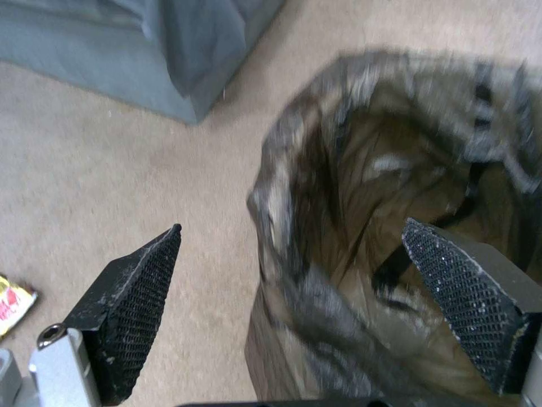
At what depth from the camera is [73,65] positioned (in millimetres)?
670

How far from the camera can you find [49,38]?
65.7 cm

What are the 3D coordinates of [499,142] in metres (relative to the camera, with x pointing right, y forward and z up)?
(0.165, 0.193, 0.036)

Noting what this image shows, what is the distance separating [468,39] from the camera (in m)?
0.666

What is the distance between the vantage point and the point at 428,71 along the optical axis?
196mm

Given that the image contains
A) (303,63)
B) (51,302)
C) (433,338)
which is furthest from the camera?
(303,63)

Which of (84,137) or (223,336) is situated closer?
(223,336)

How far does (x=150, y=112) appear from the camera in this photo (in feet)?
2.067

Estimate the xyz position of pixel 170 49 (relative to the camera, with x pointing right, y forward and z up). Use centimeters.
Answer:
(-14.8, 41.8, 18.3)

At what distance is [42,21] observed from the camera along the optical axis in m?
0.646

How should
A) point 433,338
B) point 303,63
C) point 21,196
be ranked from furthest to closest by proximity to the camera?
point 303,63 > point 21,196 > point 433,338

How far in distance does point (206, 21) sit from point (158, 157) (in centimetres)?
22.6

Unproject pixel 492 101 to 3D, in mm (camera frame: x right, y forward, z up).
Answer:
(158, 190, 57)

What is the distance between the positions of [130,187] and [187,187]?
0.111m

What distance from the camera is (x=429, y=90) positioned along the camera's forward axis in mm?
198

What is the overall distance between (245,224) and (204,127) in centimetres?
22.2

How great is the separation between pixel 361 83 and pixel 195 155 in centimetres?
41.5

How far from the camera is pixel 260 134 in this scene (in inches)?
22.25

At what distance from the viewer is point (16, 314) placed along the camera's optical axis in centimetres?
40.0

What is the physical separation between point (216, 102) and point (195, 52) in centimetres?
17.3

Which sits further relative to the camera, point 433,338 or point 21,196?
point 21,196

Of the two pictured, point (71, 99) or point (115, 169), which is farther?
point (71, 99)

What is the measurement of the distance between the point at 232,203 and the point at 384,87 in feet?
1.070
